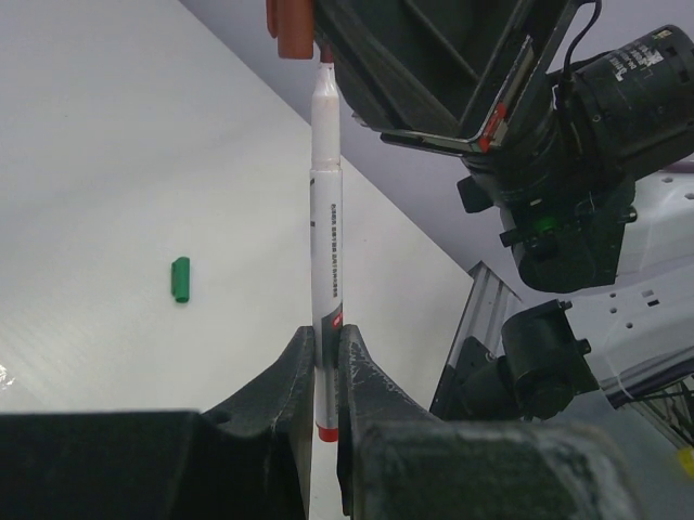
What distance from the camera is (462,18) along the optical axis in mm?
160

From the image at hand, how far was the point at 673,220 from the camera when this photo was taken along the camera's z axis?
26.6cm

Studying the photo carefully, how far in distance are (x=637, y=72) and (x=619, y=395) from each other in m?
0.57

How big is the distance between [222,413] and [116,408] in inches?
9.43

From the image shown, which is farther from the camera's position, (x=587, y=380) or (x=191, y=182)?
(x=191, y=182)

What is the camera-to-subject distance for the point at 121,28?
1.733 feet

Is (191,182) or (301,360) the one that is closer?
(301,360)

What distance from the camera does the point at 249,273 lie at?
40.8 centimetres

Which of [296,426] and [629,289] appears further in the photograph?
[629,289]

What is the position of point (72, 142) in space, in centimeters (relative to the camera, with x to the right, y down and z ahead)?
(-25.5, -11.0, 37.8)

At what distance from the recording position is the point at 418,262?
0.61m

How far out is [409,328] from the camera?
0.50m

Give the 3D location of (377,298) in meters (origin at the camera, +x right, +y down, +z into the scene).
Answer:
(0.030, 0.041, 0.501)

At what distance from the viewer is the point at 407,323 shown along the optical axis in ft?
1.66

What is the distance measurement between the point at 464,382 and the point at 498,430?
1.523 ft

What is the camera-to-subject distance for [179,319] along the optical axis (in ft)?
1.10

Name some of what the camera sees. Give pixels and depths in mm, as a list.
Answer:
- loose green cap (181, 278): 349 mm
- red cap (291, 27): 125 mm
- white pen (325, 216): 130 mm
